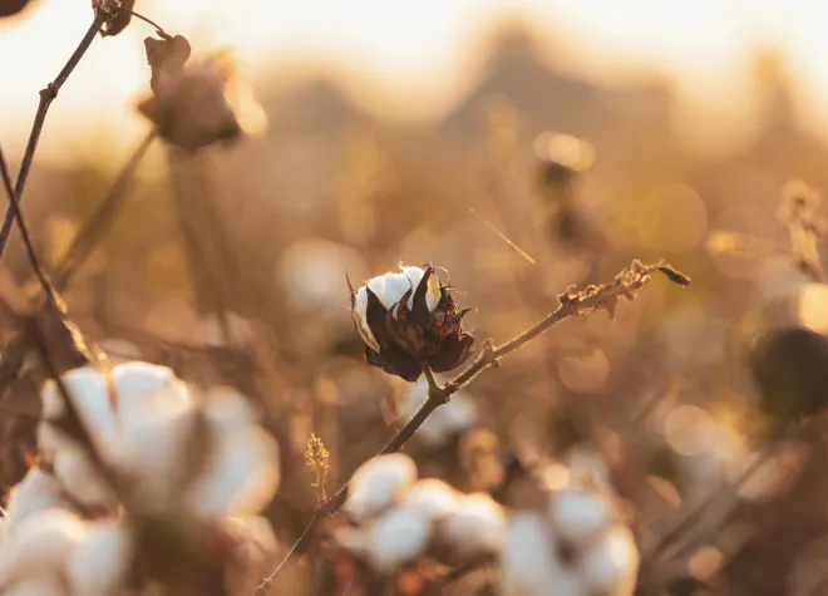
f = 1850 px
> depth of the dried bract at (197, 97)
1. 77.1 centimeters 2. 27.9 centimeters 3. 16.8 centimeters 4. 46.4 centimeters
1. 77.1 centimeters
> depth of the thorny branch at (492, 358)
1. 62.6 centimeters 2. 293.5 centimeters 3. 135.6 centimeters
1. 62.6 centimeters
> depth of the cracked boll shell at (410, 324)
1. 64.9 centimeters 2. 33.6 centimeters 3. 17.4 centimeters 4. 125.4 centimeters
1. 64.9 centimeters
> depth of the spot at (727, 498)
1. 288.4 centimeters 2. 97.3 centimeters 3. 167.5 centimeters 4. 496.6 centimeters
2. 97.3 centimeters
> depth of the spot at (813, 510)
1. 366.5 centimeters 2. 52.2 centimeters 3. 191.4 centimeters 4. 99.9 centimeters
4. 99.9 centimeters
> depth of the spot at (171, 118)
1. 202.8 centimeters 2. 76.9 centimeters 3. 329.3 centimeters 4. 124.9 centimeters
2. 76.9 centimeters
